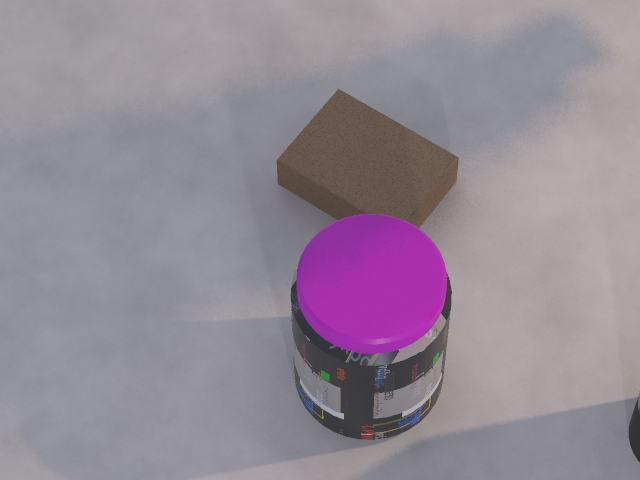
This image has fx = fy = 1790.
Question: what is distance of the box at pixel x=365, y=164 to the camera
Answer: 112.0 centimeters

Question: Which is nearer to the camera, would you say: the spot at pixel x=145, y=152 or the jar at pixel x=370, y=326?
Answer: The jar at pixel x=370, y=326

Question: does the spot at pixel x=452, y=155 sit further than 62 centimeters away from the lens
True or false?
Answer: True

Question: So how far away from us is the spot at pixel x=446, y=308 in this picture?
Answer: 98.2 centimeters

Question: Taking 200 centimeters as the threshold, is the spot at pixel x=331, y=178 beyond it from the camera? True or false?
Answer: False

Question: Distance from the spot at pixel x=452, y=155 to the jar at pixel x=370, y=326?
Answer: 20.2 centimeters

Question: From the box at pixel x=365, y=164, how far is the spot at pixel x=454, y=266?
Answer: 8.5 centimeters

